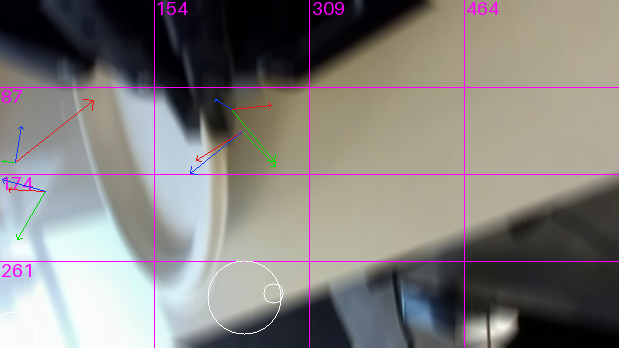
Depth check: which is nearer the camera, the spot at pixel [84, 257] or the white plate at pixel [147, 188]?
The white plate at pixel [147, 188]
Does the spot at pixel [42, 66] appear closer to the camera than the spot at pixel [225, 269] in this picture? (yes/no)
Yes
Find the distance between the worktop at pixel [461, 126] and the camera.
About 7.0 in
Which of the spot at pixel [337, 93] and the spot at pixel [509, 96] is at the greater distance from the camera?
The spot at pixel [337, 93]
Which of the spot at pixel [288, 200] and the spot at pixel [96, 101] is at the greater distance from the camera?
The spot at pixel [96, 101]
